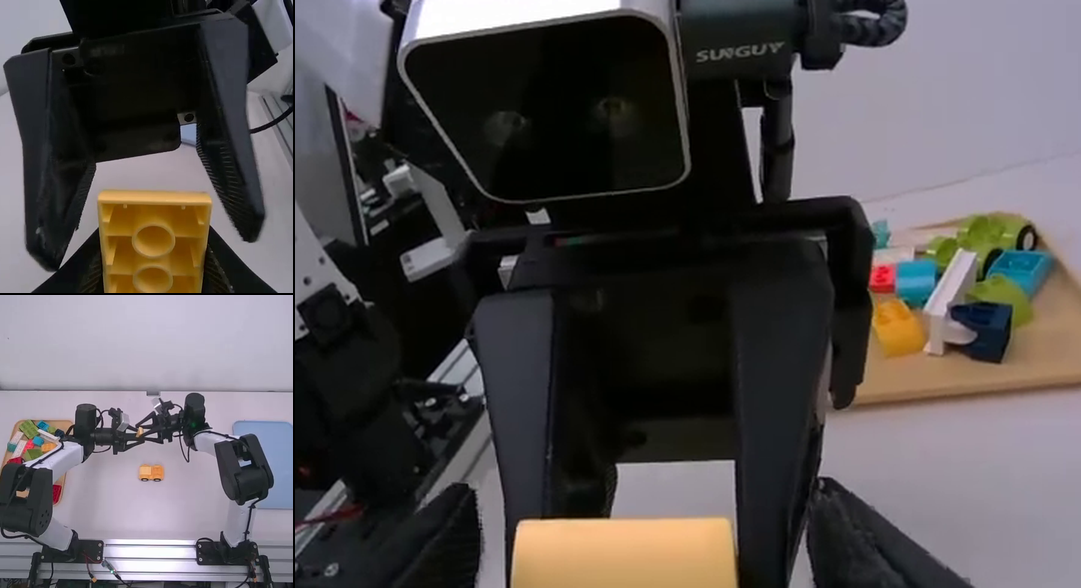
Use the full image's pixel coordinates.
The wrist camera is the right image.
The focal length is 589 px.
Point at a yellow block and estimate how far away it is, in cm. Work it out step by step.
Position in the image: (626, 582)
Opposite edges: (511, 582), (738, 582)
Size in the image = 738 − 511 = 227 px
True size ≈ 3.3 cm
Depth = focal length × true size ÷ size in the image = 589 × 3.3 ÷ 227 = 8.6 cm
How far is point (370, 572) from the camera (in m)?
0.065
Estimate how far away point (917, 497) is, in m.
0.350
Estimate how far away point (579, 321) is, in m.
0.137
